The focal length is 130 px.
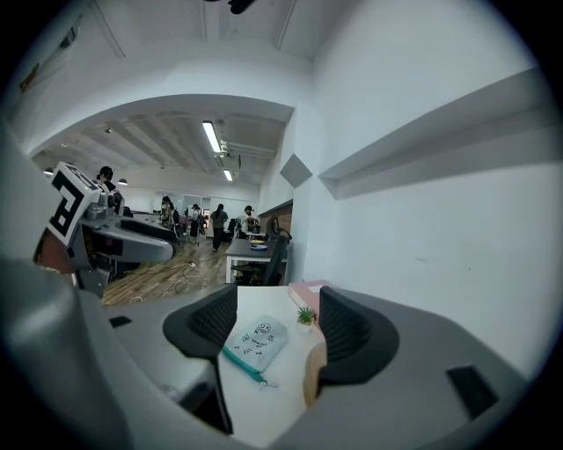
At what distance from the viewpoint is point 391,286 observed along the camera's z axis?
1.411ft

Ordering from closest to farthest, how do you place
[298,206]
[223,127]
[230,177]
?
[298,206]
[223,127]
[230,177]

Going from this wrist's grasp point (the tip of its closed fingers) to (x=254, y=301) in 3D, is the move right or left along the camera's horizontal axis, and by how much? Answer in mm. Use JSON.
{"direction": "left", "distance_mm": 112}

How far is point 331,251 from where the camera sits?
0.890 meters

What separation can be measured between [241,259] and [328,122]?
149.4 cm

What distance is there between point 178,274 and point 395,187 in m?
3.117

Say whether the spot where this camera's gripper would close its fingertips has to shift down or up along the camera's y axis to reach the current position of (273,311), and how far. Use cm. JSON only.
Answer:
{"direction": "down", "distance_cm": 31.9}

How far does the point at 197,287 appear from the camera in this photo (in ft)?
5.812

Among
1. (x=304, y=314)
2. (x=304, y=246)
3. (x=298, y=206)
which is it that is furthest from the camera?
(x=298, y=206)

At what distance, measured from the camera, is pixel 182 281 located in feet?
6.030

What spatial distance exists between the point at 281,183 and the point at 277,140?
5.191ft

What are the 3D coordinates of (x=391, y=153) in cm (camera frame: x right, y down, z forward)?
(49.6, -30.8, 44.7)

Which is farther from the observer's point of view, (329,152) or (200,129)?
(200,129)

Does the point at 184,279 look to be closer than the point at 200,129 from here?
Yes

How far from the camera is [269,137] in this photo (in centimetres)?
280.8

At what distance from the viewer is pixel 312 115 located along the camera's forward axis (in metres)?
0.885

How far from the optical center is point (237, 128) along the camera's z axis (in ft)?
8.289

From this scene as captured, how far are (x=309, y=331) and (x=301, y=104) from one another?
4.790ft

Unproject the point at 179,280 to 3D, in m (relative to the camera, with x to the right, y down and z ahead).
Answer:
(-1.733, 1.008, 1.841)

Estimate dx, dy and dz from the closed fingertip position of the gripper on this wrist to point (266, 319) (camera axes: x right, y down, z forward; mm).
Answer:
(-37, 242, 240)

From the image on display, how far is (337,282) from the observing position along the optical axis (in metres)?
0.777

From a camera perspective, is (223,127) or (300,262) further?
(223,127)

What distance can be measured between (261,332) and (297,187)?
1.084 meters

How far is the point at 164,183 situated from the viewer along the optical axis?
399.2 centimetres

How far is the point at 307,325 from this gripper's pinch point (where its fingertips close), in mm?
395

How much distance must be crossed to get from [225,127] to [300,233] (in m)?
2.971

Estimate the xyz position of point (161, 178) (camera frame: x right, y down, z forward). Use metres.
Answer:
(-4.607, -1.684, 3.942)
